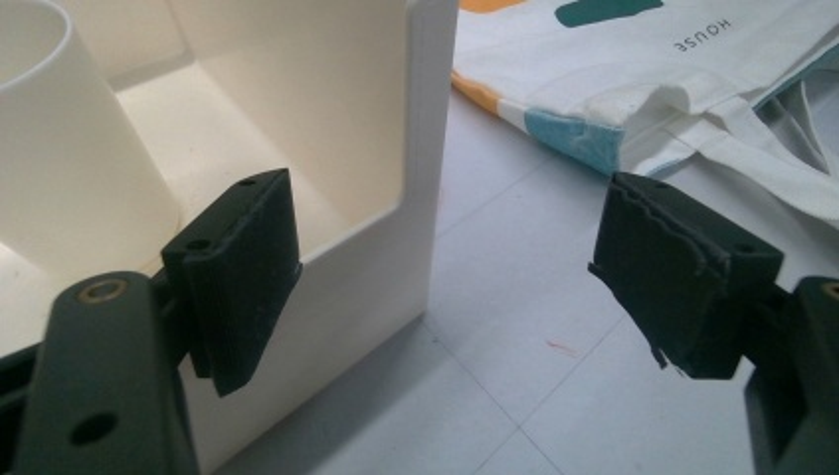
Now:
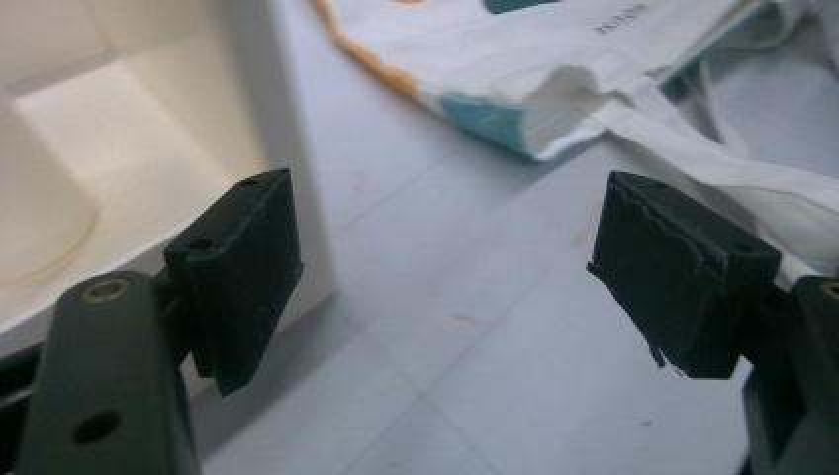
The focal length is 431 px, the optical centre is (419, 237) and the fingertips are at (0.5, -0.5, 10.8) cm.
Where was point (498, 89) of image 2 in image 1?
[593, 108]
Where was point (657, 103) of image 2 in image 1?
[753, 128]
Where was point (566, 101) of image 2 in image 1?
[652, 121]
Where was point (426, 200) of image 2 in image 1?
[510, 220]
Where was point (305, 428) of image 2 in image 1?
[400, 455]
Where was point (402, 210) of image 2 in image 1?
[486, 229]
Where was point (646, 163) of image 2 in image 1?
[739, 189]
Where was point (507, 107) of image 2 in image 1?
[605, 128]
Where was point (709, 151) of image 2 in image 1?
[817, 181]
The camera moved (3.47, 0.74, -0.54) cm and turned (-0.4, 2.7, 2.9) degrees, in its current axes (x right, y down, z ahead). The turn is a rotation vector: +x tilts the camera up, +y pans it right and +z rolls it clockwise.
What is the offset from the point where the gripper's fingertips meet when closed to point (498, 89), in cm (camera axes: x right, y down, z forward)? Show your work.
Same point in image 1: (593, 108)
Lens distortion: small
With the camera's turn undone = (593, 108) rotated by (0.4, -2.7, -2.9) degrees = (563, 99)
Shift in x = 563 - 498 = 65 px
Pixels from centre = 563 - 419 = 144 px
Depth = (focal length * move right - pixels from centre * move ahead) / shift = (431 * 3.47 - 144 * (-0.54)) / 65 = (1495.57 - (-77.76)) / 65 = 1573.33 / 65 = 24.2 cm
Right of the camera = (x - centre x) * depth / focal length = (498 - 419) * 24.2 / 431 = 4.4 cm
Down from the camera = (y - centre y) * depth / focal length = (89 - 237) * 24.2 / 431 = -8.3 cm
Offset = (right, down, depth) - fingertips = (4.4, -8.3, 24.2) - (0.5, -0.5, 10.8) = (3.9, -7.8, 13.4) cm
Would closing now pinch that exact spot? no
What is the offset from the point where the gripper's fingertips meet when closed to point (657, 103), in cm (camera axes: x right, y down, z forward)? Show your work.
Same point in image 1: (753, 128)
Lens distortion: small
With the camera's turn undone = (753, 128) rotated by (0.4, -2.7, -2.9) degrees = (716, 113)
Shift in x = 716 - 657 = 59 px
Pixels from centre = 716 - 419 = 297 px
Depth = (focal length * move right - pixels from centre * move ahead) / shift = (431 * 3.47 - 297 * (-0.54)) / 59 = (1495.57 - (-160.38)) / 59 = 1655.95 / 59 = 28.1 cm
Right of the camera: about 15.7 cm
Down from the camera: about -8.8 cm
Offset = (right, down, depth) - fingertips = (15.7, -8.8, 28.1) - (0.5, -0.5, 10.8) = (15.2, -8.3, 17.3) cm
Would closing now pinch that exact spot? no
